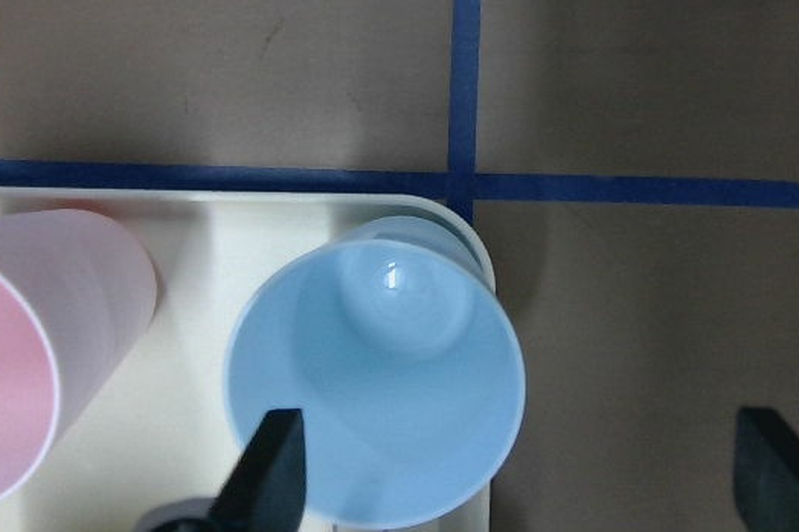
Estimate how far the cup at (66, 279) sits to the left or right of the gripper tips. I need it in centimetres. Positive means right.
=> -13
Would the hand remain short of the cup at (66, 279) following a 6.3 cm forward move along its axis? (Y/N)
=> N
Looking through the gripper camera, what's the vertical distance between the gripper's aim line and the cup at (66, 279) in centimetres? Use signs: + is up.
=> 2
